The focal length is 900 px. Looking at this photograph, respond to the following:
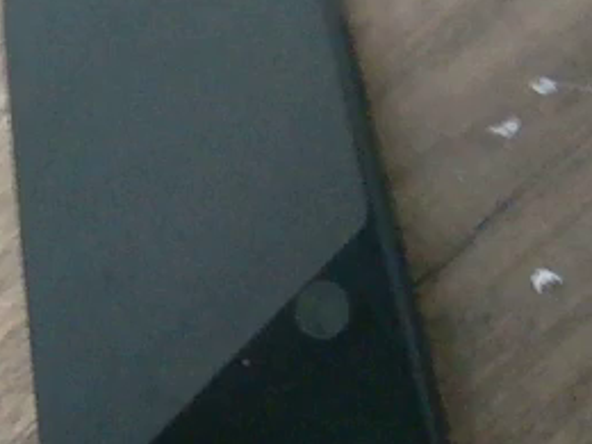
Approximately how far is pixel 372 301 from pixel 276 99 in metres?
0.04

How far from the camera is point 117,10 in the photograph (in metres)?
0.17

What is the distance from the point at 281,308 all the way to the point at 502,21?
58mm

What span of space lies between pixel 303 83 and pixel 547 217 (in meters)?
0.04

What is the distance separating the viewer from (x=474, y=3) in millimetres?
150

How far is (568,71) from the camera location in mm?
140

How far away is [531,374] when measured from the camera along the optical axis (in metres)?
0.13

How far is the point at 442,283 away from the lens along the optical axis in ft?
0.46

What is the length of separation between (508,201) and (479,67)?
0.92 inches

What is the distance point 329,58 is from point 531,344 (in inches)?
2.21

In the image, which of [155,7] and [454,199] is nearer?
[454,199]

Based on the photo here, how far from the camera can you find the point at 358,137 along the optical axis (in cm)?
14.4

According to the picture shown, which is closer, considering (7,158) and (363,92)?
(363,92)

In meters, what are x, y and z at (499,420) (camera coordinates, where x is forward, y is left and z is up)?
(0.130, -0.029, -0.028)

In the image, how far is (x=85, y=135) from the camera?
0.553 feet

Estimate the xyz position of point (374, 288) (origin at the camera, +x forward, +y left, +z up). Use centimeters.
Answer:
(13.5, -1.2, -1.0)

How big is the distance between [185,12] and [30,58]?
0.121 feet

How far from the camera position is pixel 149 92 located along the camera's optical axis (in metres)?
0.17

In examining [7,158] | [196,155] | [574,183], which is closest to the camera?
[574,183]

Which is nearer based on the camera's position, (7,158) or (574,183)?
(574,183)

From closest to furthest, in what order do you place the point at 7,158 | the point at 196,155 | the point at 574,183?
1. the point at 574,183
2. the point at 196,155
3. the point at 7,158

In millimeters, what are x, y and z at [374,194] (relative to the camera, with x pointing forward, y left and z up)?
(140, -12, 4)

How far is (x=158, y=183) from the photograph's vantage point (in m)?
0.16
